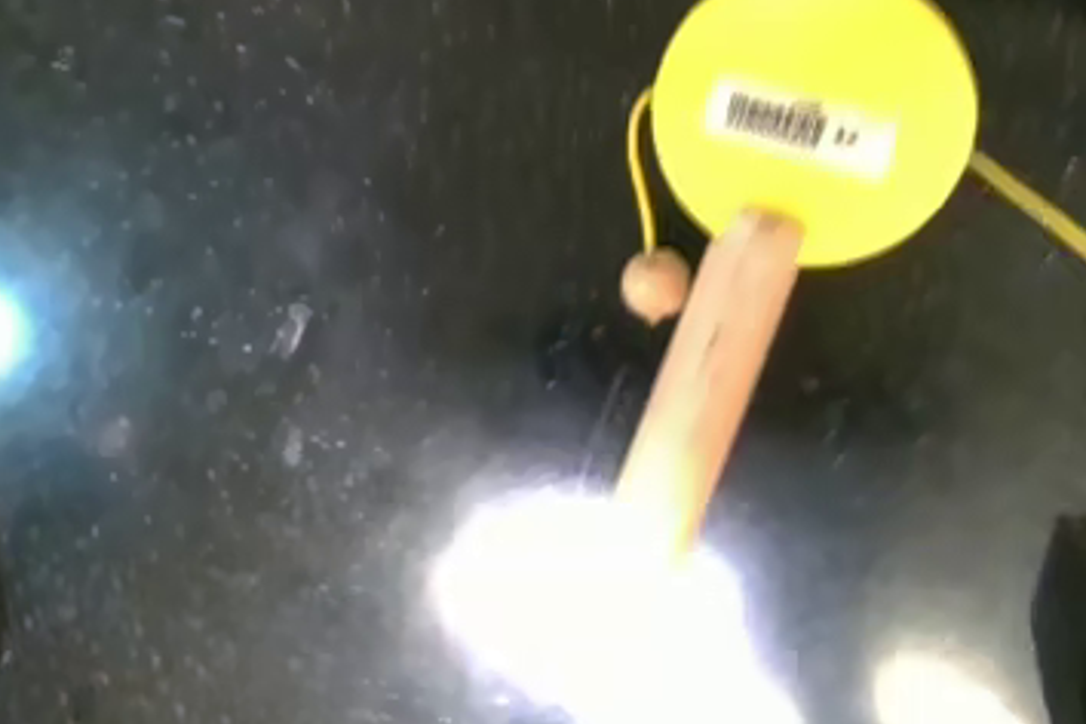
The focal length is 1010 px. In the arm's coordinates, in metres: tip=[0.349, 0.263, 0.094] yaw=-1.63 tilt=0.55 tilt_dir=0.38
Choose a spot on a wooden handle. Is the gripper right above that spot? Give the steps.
Wooden handle: at (716, 375)
Spot straight below the gripper: (571, 402)
Offset right in the picture ~ 0.025 m
Offset up in the picture ~ 0.008 m
Picture right, in the arm's axes = (cos(yaw), sin(yaw)) = (cos(-1.63), sin(-1.63)) = (-0.059, -0.998)
Picture up, in the arm's axes = (-sin(yaw), cos(yaw)) = (0.998, -0.059)
Move = offset right * picture right + offset up * picture up = 0.025 * (-0.059, -0.998) + 0.008 * (0.998, -0.059) = (0.007, -0.025) m
Goal = tip + move = (0.349, 0.263) + (0.007, -0.025) = (0.356, 0.238) m
Length of the move = sqrt(0.007**2 + (-0.025)**2) = 0.026 m
Lined up (within 0.02 m)? 0.026 >= 0.02, so no
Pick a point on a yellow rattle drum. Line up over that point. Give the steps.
Yellow rattle drum: at (817, 115)
Spot straight below the gripper: (571, 402)
Offset right in the picture ~ 0.039 m
Offset up in the picture ~ 0.049 m
Picture right, in the arm's axes = (cos(yaw), sin(yaw)) = (cos(-1.63), sin(-1.63)) = (-0.059, -0.998)
Picture up, in the arm's axes = (-sin(yaw), cos(yaw)) = (0.998, -0.059)
Move = offset right * picture right + offset up * picture up = 0.039 * (-0.059, -0.998) + 0.049 * (0.998, -0.059) = (0.047, -0.042) m
Goal = tip + move = (0.349, 0.263) + (0.047, -0.042) = (0.396, 0.221) m
Length of the move = sqrt(0.047**2 + (-0.042)**2) = 0.063 m
Lined up before moving (within 0.02 m)? 0.063 >= 0.02, so no
